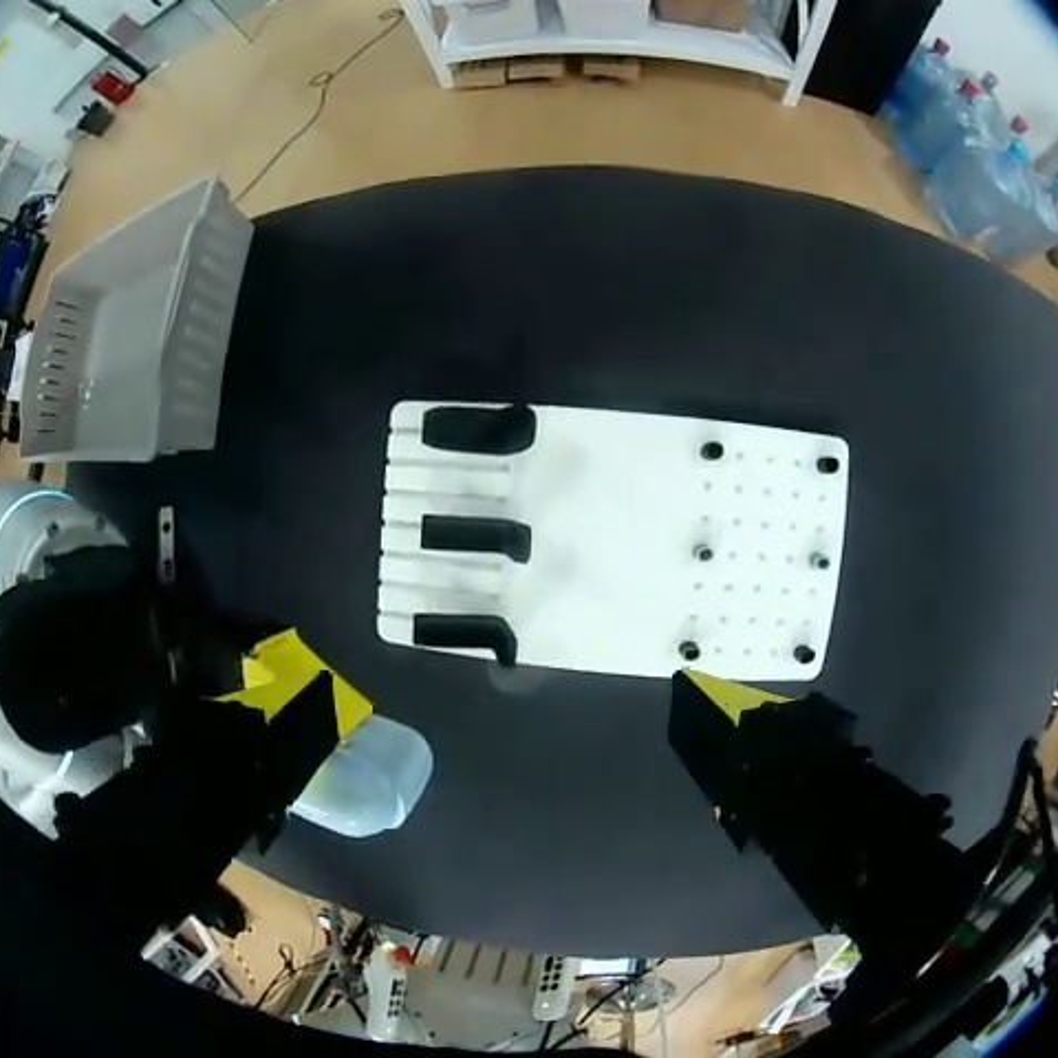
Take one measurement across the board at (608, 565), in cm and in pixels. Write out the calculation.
True size ≈ 15.7 cm
Endpoints: (599, 670), (622, 411)
Apparent size = sqrt((622 - 599)^2 + (670 - 411)^2) = 260 px
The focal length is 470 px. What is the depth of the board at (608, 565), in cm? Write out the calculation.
Distance from the camera = focal length * true size / apparent size = 470 * 15.7 / 260 = 28.4 cm
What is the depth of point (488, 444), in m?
0.255
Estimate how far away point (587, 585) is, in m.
0.272
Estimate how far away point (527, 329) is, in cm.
28.0
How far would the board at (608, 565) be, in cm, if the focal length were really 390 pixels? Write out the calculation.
Distance from the camera = focal length * true size / apparent size = 390 * 15.7 / 260 = 23.6 cm
